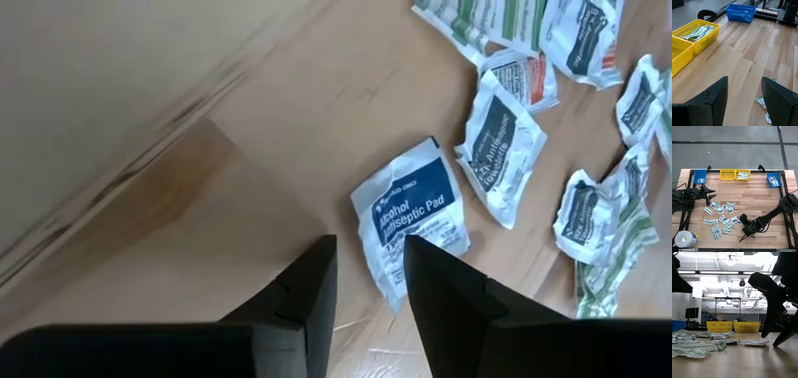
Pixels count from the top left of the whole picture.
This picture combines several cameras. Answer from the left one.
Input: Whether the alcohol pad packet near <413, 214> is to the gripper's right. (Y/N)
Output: Y
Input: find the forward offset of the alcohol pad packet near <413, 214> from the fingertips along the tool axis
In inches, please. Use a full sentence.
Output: Along where the gripper points, the separation between its tips and the alcohol pad packet near <413, 214> is 0.6 inches.
